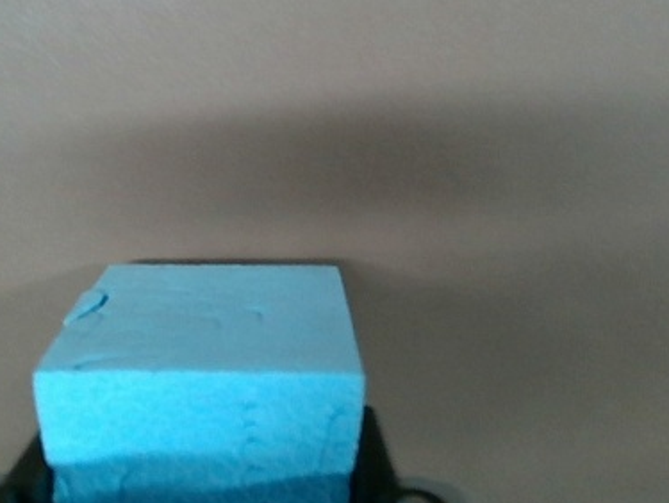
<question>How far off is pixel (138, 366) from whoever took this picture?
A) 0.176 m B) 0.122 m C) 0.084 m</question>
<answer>B)</answer>
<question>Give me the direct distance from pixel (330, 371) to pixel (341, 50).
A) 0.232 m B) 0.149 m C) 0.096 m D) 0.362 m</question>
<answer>C)</answer>
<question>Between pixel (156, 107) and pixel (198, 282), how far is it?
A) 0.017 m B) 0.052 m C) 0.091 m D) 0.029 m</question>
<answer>B)</answer>
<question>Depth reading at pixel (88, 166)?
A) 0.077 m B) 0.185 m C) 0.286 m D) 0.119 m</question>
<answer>B)</answer>
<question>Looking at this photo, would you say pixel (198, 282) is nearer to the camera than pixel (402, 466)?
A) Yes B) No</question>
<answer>A)</answer>
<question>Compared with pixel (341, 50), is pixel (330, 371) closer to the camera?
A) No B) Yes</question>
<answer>B)</answer>
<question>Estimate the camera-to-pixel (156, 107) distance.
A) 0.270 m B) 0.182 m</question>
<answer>B)</answer>
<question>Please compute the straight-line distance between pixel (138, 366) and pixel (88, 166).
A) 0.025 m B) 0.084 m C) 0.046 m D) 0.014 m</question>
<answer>B)</answer>
